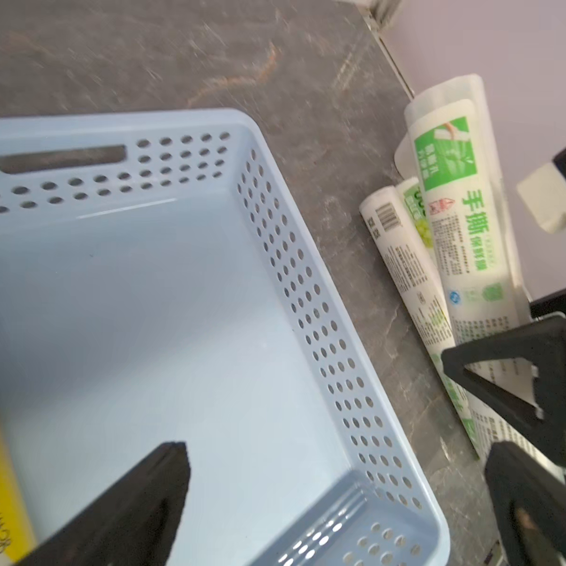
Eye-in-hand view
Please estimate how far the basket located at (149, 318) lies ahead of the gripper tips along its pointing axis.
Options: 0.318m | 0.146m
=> 0.146m
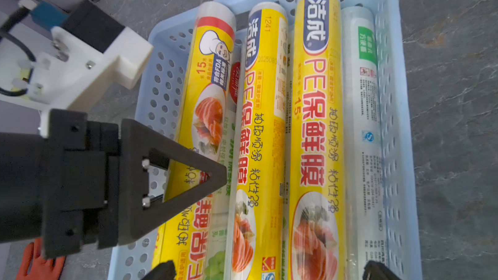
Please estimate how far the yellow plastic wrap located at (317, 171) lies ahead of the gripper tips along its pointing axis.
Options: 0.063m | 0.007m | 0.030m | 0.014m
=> 0.063m
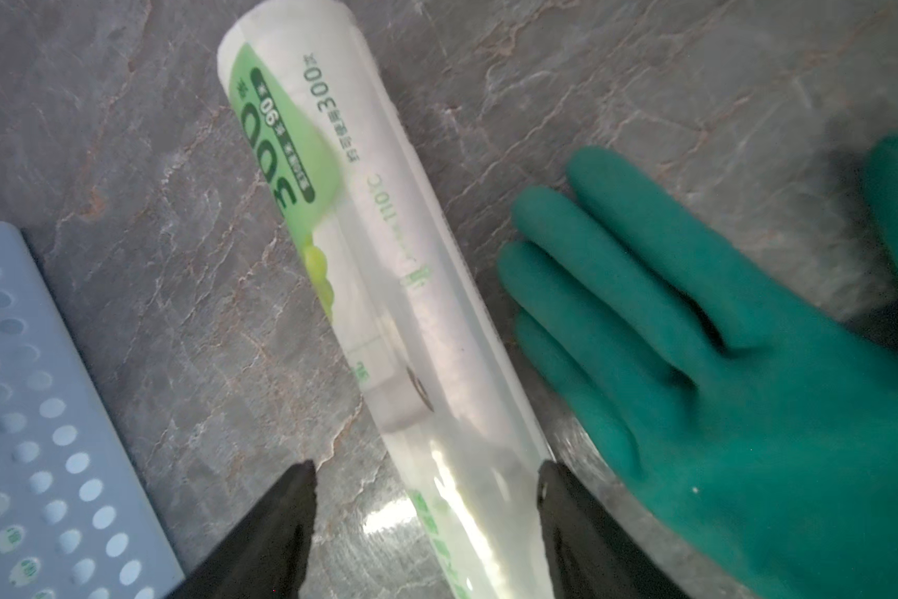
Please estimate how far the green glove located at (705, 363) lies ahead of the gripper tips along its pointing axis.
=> 0.015m
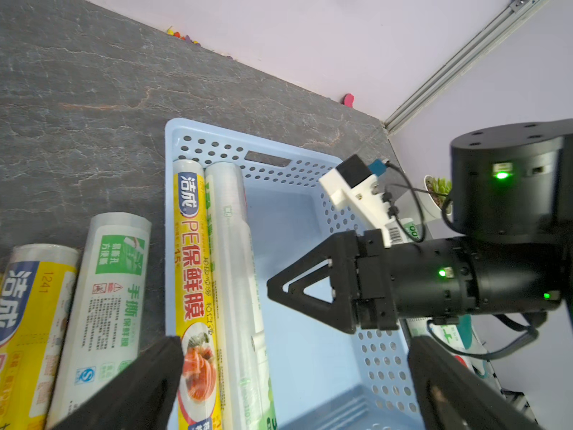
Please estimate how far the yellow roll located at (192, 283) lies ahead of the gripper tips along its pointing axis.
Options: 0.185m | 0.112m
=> 0.112m
